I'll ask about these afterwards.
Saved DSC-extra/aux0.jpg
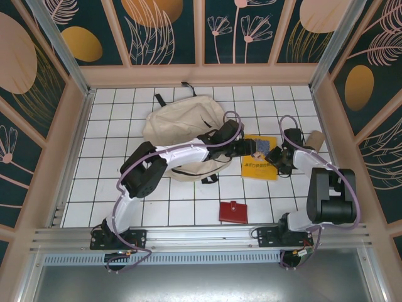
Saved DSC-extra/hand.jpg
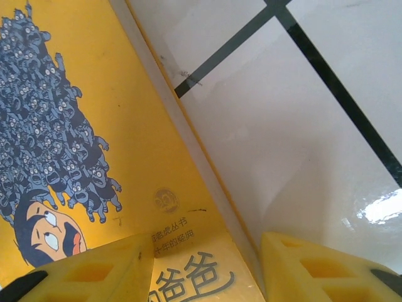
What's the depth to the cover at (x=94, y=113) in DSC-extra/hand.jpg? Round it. Roughly 0.09m from the viewpoint.
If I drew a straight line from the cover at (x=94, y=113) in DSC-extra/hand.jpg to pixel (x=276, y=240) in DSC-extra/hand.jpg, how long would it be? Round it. That's roughly 0.08m.
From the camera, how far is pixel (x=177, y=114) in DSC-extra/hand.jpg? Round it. Its depth is about 0.09m.
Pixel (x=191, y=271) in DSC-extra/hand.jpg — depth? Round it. It's about 0.09m away.
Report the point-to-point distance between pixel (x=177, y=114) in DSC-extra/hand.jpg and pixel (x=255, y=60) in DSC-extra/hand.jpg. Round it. About 0.03m apart.
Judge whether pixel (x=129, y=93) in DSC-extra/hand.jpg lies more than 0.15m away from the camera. no
